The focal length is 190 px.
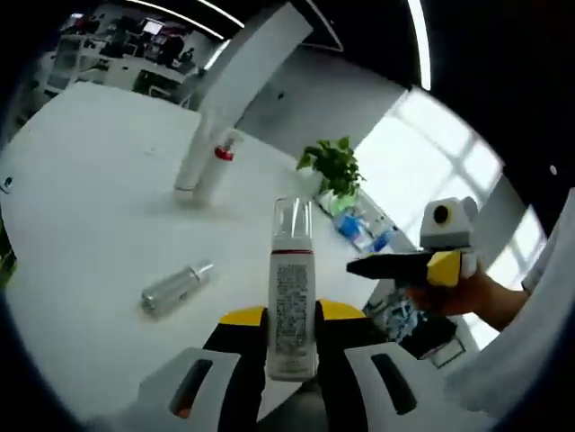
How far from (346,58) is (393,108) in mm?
1306

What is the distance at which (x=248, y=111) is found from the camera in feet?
10.475

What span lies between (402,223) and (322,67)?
2787 millimetres

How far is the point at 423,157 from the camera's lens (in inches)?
73.48

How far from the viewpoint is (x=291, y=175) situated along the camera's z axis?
1108 millimetres

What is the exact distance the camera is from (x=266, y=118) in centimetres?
299.6

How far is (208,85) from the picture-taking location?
2.003 metres

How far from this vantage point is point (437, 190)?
1778 millimetres

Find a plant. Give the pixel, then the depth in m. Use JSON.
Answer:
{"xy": [332, 166], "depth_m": 0.964}

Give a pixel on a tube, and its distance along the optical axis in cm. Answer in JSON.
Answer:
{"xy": [193, 162], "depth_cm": 29.2}

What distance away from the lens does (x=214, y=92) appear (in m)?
2.061

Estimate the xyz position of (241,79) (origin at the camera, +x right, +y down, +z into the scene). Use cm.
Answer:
(-70.5, -193.0, 213.3)

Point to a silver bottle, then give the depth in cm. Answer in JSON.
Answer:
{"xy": [174, 286], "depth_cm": 18.7}

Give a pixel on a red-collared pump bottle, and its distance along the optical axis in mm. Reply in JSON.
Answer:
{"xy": [218, 165], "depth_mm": 330}

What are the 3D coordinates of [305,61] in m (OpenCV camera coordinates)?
(0.261, -2.863, 2.682)

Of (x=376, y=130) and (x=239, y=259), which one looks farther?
(x=376, y=130)

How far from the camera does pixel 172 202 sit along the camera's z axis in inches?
12.68

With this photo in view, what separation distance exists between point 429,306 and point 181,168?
0.442 meters

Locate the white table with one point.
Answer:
[81,216]

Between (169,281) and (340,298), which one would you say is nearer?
(169,281)

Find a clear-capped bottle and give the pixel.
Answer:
[290,290]

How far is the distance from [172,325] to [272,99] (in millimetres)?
3561

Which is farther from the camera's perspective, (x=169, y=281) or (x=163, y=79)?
(x=163, y=79)
